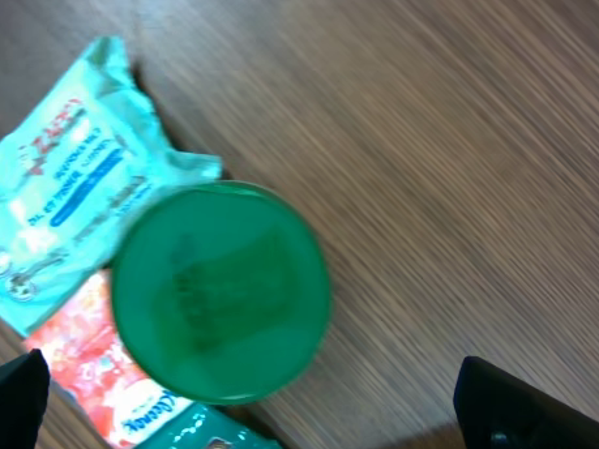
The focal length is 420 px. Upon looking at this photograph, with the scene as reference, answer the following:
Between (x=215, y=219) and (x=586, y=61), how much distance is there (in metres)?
0.19

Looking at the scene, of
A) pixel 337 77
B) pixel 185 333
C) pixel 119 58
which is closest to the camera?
pixel 185 333

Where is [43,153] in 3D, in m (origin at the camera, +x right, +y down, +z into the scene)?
(-0.110, -0.031, 0.170)

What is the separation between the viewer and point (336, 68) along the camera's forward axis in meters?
0.20

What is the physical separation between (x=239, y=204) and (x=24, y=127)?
12.1cm

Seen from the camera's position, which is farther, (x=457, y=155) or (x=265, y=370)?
(x=457, y=155)

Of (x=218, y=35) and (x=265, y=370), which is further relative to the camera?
(x=218, y=35)

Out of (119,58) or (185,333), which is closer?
(185,333)

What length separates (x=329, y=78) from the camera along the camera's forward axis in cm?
19.8

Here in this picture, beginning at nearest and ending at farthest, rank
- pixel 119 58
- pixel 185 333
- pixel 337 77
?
pixel 185 333, pixel 119 58, pixel 337 77

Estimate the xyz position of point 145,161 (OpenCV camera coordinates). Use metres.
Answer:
(-0.064, -0.026, 0.169)

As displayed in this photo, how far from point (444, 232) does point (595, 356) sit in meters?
0.09

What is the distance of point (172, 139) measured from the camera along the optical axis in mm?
198

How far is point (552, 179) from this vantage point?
0.21m

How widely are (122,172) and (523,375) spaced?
0.21 meters

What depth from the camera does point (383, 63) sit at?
198 millimetres

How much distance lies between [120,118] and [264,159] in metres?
0.07

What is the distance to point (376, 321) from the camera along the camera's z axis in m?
0.21

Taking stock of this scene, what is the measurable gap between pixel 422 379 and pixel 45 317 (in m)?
0.18

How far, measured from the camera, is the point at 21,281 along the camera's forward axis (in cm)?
17.1

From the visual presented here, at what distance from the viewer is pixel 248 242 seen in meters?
0.12

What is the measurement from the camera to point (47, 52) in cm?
19.1

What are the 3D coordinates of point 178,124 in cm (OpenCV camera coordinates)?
(-5.8, -4.8, 19.7)
